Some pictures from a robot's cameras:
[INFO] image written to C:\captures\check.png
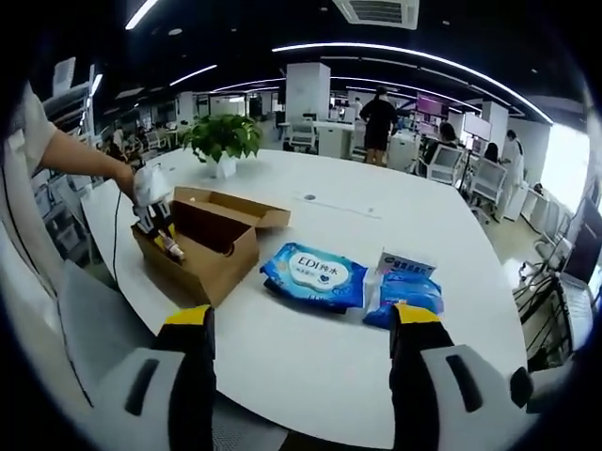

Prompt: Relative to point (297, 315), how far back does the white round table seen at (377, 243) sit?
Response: ~164 mm

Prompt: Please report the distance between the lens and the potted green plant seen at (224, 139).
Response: ~726 mm

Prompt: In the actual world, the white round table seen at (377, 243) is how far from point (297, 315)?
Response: ~278 mm

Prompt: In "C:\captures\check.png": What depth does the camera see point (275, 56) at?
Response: ~3876 mm

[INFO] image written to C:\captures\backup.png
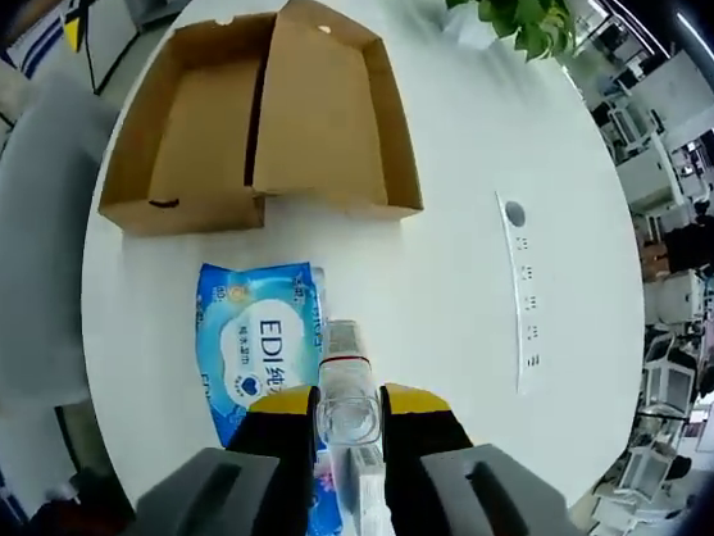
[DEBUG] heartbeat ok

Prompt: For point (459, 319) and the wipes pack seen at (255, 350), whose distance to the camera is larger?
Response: Point (459, 319)

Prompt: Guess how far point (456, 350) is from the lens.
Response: ~286 mm

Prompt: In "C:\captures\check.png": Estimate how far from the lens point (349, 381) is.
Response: ~207 mm

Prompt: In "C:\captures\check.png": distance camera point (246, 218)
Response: ~497 mm

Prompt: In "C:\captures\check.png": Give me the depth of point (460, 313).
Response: ~274 mm

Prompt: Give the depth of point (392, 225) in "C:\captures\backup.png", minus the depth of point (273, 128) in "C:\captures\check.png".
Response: -4766 mm

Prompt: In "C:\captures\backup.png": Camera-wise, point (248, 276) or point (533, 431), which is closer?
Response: Point (248, 276)

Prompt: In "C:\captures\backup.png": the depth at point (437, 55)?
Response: ~382 mm

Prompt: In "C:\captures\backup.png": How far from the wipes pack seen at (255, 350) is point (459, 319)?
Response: ~220 mm

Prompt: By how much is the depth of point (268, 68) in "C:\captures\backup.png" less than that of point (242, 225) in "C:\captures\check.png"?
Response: 175 mm

